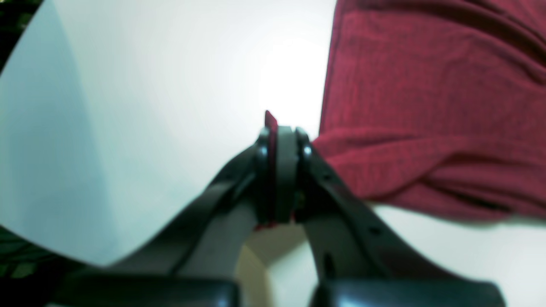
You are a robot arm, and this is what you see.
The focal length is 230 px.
Operator: Pick the farther one: point (209,201) or point (485,76).
Robot: point (485,76)
Operator: Farther one, point (297,157) or point (190,249)?
Robot: point (297,157)
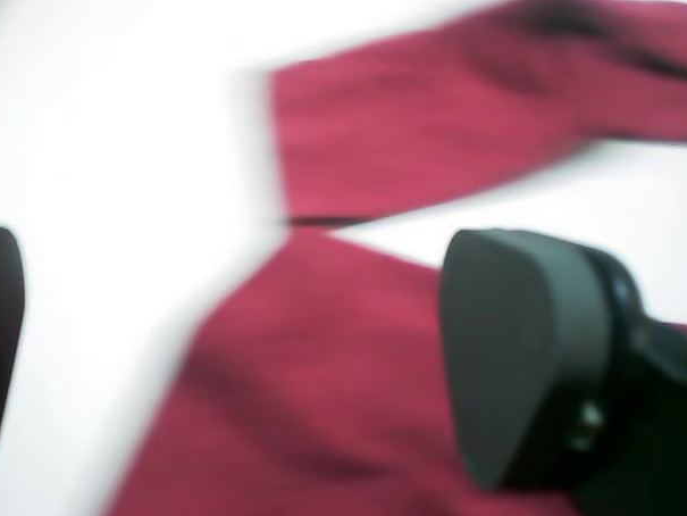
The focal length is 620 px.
Operator: Pick the farther one: point (133,221) or point (94,504).
Robot: point (133,221)
Operator: Farther one, point (663,281) or point (61,139)?
Robot: point (61,139)
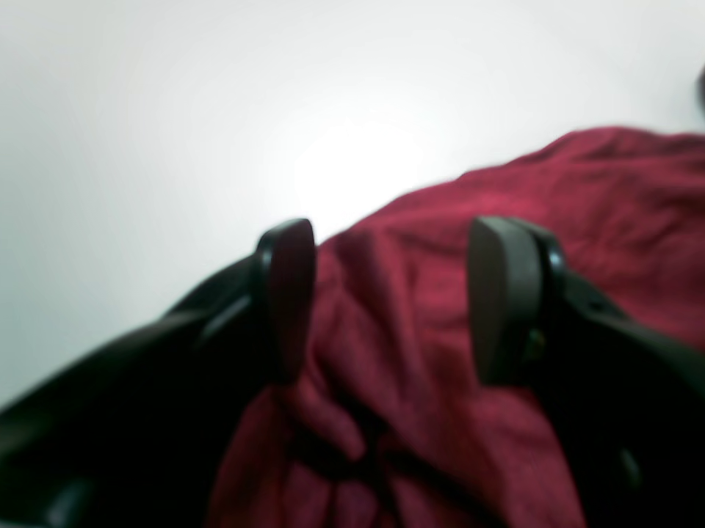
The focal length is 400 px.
Operator: Pick the farther one: point (312,26) or point (197,273).
Robot: point (312,26)
Operator: Farther one, point (541,151) or point (402,247)?
Robot: point (541,151)
